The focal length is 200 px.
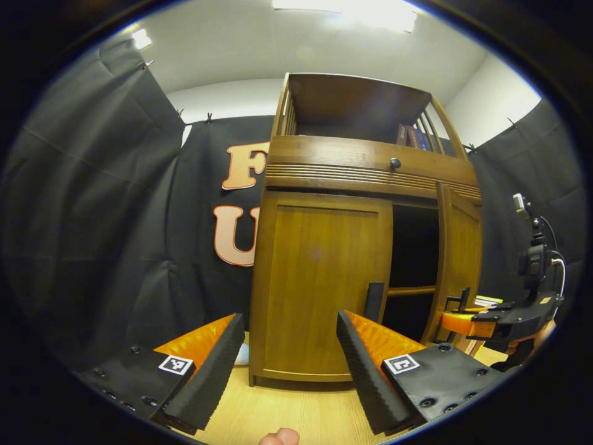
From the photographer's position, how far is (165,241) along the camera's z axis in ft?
2.719

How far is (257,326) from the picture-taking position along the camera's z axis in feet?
1.156

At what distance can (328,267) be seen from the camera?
36.9 cm

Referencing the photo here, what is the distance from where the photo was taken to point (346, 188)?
1.264 feet

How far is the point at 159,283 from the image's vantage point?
74.0 cm

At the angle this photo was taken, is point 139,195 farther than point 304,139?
Yes

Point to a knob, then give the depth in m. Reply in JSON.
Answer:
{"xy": [395, 163], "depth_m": 0.369}

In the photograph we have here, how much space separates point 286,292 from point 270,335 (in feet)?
0.390

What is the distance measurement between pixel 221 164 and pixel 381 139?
2.703ft

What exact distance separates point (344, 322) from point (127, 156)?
1011mm

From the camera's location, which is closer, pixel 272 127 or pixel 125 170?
pixel 125 170

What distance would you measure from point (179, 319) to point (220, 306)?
25.7 cm

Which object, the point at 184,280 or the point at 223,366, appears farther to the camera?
the point at 184,280

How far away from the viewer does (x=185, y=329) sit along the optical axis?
0.761 meters

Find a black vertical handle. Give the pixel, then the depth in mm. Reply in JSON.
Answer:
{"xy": [374, 301], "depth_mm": 324}

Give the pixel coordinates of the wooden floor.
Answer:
(286, 408)

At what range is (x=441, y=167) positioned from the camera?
377 millimetres

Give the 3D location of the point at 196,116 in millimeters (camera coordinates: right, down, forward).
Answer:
(-738, -919, 1154)

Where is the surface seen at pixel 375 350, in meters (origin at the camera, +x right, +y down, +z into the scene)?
(0.045, 0.079, 0.081)

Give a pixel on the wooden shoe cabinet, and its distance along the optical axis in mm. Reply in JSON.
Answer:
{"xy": [349, 179], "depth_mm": 388}

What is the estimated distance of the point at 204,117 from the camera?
114.1 centimetres
